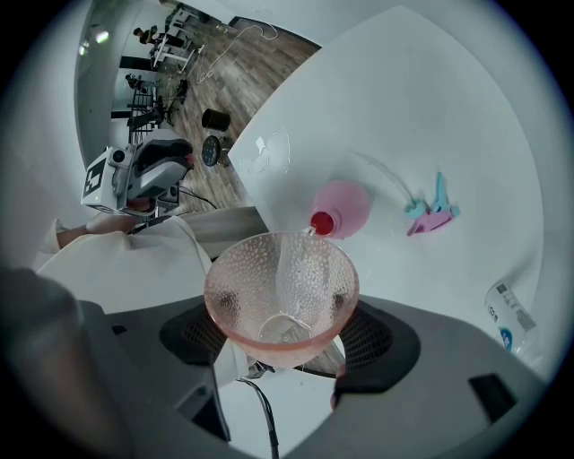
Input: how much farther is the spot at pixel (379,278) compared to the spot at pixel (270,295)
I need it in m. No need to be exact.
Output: around 0.13 meters
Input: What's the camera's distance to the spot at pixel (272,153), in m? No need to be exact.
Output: around 0.29 meters
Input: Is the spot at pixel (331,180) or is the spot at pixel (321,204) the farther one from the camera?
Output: the spot at pixel (331,180)
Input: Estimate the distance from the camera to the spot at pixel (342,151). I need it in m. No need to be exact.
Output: around 0.21 meters
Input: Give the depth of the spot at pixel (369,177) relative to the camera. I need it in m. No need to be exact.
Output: around 0.20 meters
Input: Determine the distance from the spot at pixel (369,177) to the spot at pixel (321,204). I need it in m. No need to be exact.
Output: around 0.15 meters
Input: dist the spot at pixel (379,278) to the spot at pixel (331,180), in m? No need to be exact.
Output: around 0.22 meters
